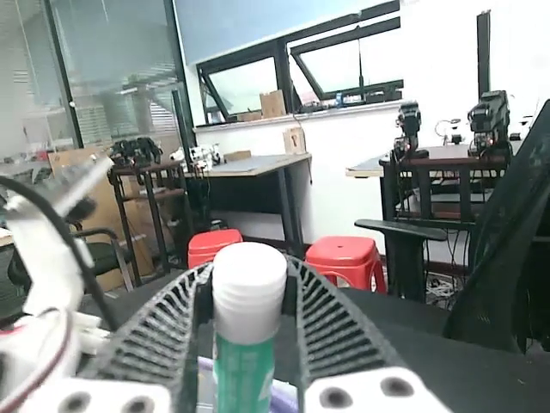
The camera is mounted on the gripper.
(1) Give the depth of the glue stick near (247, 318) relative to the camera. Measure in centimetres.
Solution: About 11 cm.
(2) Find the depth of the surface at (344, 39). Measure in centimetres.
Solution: About 208 cm.
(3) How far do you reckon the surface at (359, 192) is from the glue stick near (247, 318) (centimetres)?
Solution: About 210 cm.
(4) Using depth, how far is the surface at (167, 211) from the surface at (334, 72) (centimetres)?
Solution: About 128 cm.
